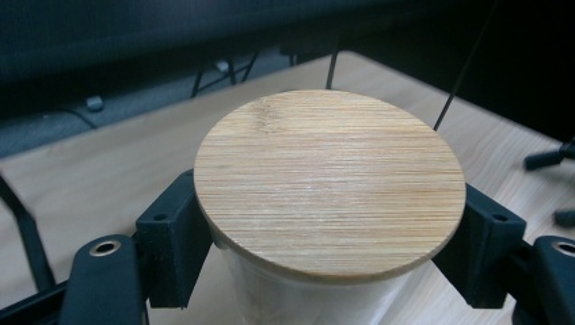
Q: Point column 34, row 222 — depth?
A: Approximately 11.2 in
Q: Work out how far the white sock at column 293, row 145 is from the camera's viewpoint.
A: Can't see any white sock
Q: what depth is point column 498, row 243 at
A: Approximately 2.8 in
